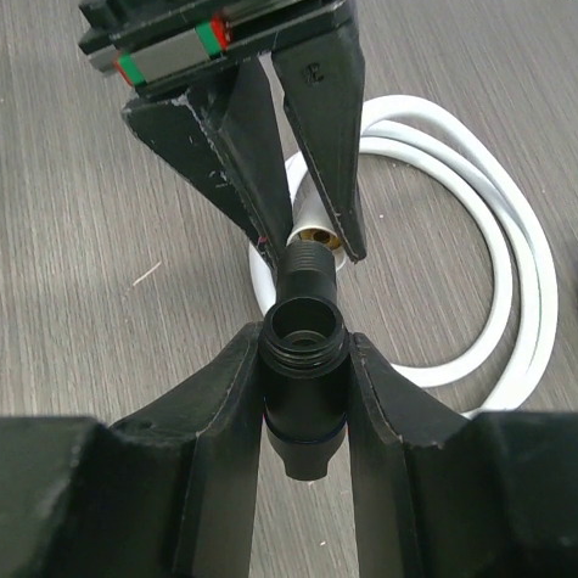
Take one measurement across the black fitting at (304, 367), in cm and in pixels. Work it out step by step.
Actual size ≈ 7.6 cm
Edge pixels: (295, 242), (313, 478)
Size in pixels = sqrt((313 - 295)^2 + (478 - 242)^2) = 237 px
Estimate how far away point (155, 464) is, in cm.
4.5
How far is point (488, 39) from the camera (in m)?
0.522
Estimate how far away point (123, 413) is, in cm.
27.5
